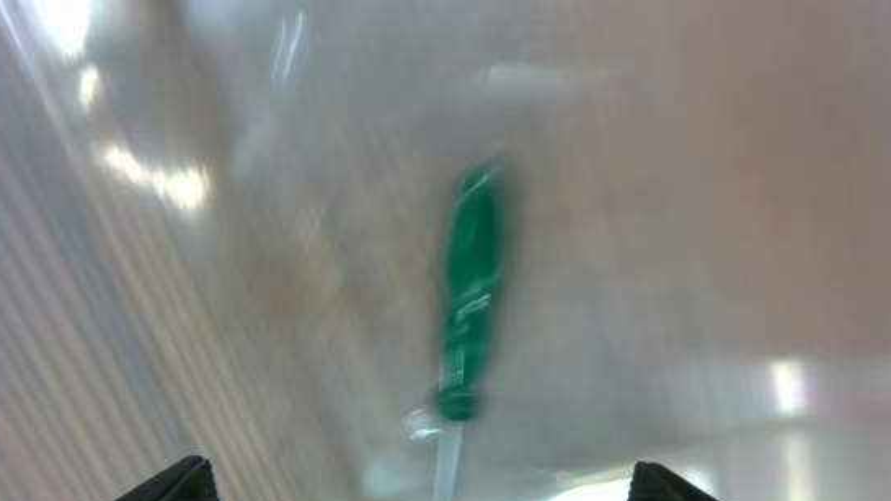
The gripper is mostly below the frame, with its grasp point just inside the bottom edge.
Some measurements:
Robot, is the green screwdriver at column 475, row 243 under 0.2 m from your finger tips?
Yes

